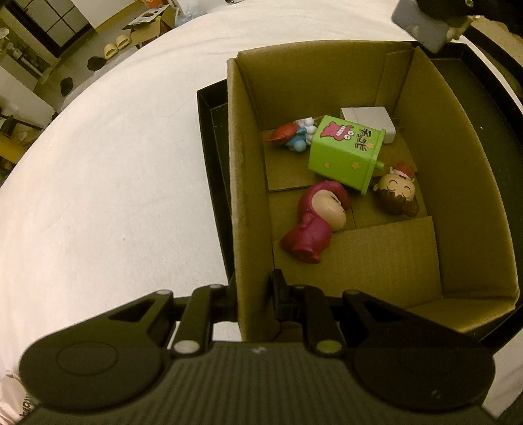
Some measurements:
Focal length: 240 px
- Does the pink-suited figurine measure over 0.65 inches across?
- Yes
- Is the white cube at (375, 117) down or up from the brown-haired doll as it appears in the image?
- Up
- what's the camera-frame offset from the brown-haired doll at (395, 189) to the green block at (344, 152) (left/right, up/down, forward/back)?
- Left by 1.9 inches, up by 1.0 inches, back by 0.4 inches
- On screen, must the pink-suited figurine move down or up to reach the white cube at (375, 117)?
- Up
